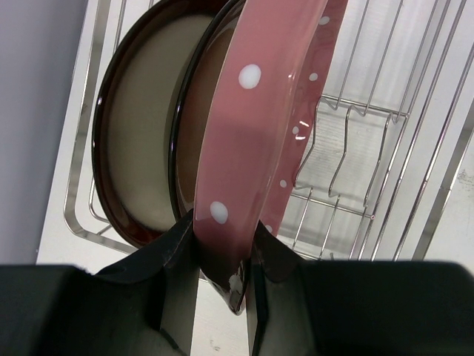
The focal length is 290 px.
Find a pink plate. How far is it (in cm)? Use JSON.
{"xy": [257, 85], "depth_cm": 8.8}
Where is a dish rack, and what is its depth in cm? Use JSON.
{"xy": [394, 44], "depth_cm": 30.1}
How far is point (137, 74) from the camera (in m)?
0.17
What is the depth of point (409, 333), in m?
0.03
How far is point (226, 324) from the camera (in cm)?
37.3
